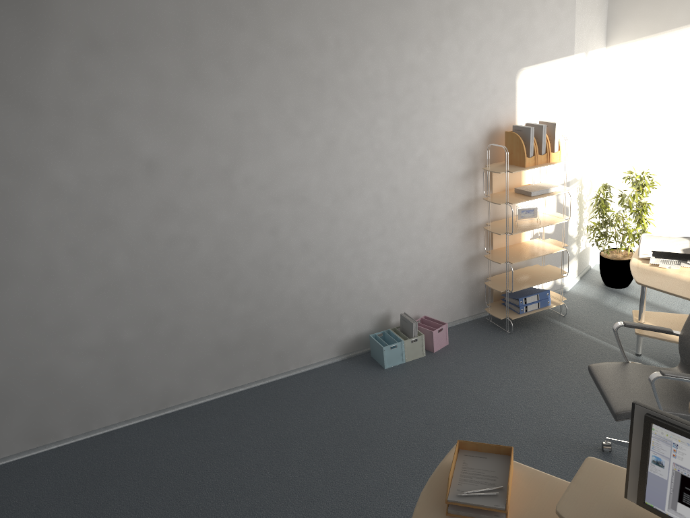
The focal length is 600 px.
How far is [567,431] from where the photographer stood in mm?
3778

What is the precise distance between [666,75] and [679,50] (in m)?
0.22

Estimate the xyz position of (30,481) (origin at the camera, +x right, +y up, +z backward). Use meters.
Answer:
(-2.01, -1.42, -3.83)

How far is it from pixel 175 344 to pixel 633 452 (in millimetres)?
3211

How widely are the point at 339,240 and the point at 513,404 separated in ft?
5.65

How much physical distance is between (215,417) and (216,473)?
0.62 meters

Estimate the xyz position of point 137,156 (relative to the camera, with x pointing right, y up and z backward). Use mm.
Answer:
(-1330, 660, -3836)

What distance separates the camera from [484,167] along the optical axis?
4.78 meters

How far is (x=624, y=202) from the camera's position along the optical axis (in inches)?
219

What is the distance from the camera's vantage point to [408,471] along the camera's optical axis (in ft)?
11.7

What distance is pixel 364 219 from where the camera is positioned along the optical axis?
4.63 m

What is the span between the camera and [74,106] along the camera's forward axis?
3.61 meters

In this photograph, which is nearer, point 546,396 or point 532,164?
point 546,396

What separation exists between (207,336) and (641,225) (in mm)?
3996

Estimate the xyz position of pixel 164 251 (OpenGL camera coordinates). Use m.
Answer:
(-1.23, 0.05, -4.08)

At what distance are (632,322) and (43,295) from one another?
361 cm

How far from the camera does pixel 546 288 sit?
5610 millimetres

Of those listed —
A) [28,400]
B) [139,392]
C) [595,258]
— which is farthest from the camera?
[595,258]

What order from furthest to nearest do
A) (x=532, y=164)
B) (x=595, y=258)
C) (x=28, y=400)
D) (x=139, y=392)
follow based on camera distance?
(x=595, y=258), (x=532, y=164), (x=139, y=392), (x=28, y=400)

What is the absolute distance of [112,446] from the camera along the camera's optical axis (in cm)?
408

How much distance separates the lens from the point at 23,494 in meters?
3.71

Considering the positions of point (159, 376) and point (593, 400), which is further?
point (159, 376)

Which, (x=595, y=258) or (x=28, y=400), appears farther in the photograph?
(x=595, y=258)
